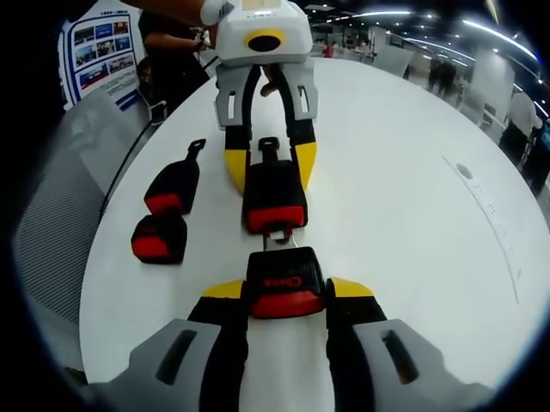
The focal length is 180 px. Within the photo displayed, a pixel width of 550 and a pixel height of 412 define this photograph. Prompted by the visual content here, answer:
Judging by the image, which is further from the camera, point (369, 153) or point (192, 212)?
point (369, 153)

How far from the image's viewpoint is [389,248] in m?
0.14

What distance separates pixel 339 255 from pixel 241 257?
0.08 metres

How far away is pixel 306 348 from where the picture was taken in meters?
0.09

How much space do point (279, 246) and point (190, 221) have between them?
0.314 ft

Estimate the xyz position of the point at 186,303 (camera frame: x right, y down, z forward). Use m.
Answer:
(-0.077, 0.081, 0.116)

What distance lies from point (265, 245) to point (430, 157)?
0.30 metres

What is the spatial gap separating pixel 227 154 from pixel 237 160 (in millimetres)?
11

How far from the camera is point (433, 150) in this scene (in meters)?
0.24

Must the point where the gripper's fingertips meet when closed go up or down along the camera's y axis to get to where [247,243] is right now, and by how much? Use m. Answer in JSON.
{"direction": "up", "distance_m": 0.028}

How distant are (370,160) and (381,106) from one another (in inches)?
11.29

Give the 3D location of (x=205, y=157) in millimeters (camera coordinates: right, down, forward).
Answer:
(-109, -67, 242)

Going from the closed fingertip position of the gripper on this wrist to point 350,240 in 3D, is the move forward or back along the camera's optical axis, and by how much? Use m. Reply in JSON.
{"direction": "forward", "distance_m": 0.022}

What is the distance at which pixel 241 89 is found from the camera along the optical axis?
0.451ft

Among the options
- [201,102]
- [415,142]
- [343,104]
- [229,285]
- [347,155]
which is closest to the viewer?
[229,285]

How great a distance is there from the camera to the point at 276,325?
106 mm

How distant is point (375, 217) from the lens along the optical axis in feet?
0.53

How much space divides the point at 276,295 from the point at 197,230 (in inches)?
4.18

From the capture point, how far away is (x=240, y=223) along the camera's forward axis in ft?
0.54

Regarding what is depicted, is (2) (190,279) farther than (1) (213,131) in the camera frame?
No

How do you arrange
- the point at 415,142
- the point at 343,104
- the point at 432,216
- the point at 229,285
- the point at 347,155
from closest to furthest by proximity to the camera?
the point at 229,285
the point at 432,216
the point at 347,155
the point at 415,142
the point at 343,104

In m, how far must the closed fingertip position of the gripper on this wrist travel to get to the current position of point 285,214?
0.06

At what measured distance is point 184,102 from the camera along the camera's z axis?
0.50 meters

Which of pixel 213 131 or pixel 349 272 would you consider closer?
pixel 349 272

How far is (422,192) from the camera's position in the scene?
0.18m

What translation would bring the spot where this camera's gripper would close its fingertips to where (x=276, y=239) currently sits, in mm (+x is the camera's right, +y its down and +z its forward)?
(-8, -32, 21)

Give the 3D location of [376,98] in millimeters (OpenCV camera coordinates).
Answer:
(277, -306, 411)
